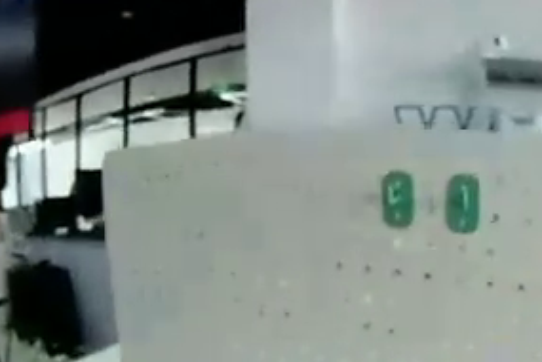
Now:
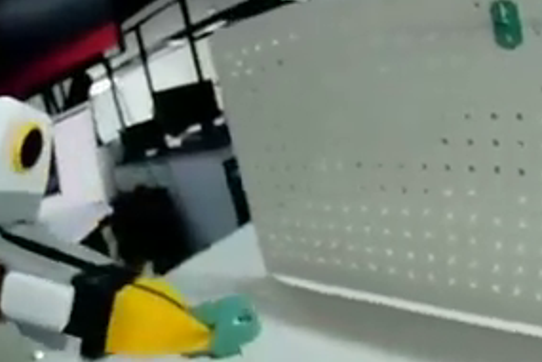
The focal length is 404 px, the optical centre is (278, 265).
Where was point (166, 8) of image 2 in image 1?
[110, 84]
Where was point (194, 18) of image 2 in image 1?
[134, 100]
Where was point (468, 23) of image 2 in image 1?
[361, 191]
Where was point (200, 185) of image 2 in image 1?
[101, 276]
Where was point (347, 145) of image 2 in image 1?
[220, 294]
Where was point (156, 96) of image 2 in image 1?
[80, 173]
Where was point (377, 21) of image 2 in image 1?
[270, 169]
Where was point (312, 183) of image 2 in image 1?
[183, 324]
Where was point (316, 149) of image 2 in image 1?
[191, 291]
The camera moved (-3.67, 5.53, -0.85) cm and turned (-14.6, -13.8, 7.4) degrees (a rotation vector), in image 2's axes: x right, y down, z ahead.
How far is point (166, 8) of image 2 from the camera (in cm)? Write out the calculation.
Same point in image 1: (110, 84)
Lens distortion: too large to triangulate
Depth ≈ 416.9 cm
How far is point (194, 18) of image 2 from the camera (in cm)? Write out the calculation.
Same point in image 1: (134, 100)
Lens distortion: too large to triangulate
Depth ≈ 401.0 cm
